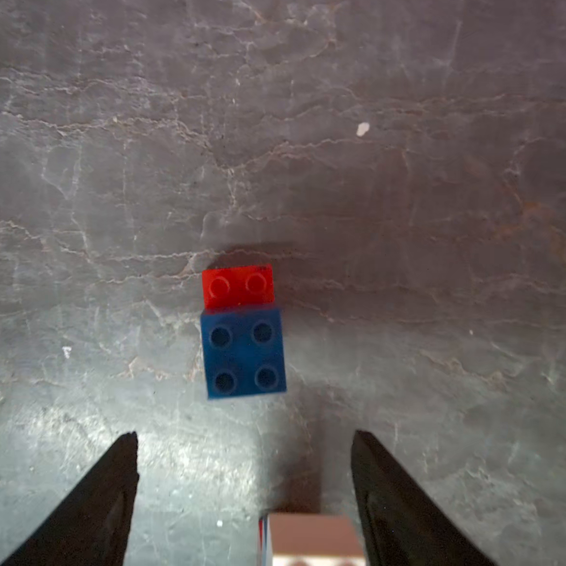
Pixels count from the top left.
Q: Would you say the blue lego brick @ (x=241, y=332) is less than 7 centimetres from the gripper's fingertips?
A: Yep.
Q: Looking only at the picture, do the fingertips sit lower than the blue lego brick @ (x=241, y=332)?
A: Yep.
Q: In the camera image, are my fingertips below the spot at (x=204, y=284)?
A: Yep.
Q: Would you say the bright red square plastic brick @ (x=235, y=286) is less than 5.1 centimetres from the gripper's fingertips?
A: Nope.
